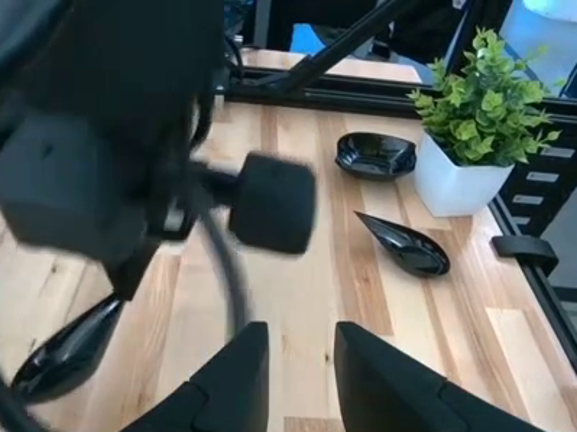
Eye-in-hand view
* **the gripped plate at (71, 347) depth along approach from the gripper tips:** 14.9 centimeters
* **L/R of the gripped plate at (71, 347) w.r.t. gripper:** left
